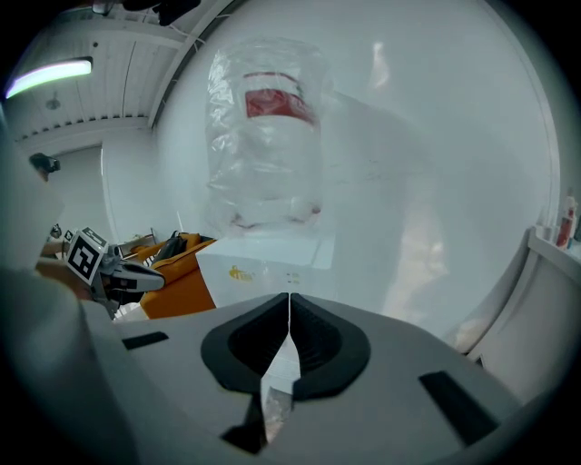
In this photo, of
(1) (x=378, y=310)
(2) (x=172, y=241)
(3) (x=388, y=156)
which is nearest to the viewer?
(3) (x=388, y=156)

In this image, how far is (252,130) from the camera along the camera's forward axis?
0.198m

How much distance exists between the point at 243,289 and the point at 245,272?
0.044 meters

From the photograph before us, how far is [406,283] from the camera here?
404 mm

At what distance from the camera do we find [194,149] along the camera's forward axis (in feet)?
2.997

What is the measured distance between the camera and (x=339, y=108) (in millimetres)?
361

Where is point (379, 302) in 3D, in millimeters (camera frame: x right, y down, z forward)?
(371, 308, 475)

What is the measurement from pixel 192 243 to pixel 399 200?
1.372 m

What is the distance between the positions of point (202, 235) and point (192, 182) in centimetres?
50.7

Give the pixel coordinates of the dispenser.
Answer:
[264,258]

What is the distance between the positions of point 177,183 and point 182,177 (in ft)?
0.741

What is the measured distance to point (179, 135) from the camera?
1.033 m

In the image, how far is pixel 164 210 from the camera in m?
1.823

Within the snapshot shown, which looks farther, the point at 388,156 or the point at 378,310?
the point at 378,310

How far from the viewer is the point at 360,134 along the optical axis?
1.182 ft

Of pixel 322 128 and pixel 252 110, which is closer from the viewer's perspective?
pixel 252 110

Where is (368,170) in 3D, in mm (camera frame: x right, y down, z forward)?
(245, -188, 385)

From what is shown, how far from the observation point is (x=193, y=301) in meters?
0.701
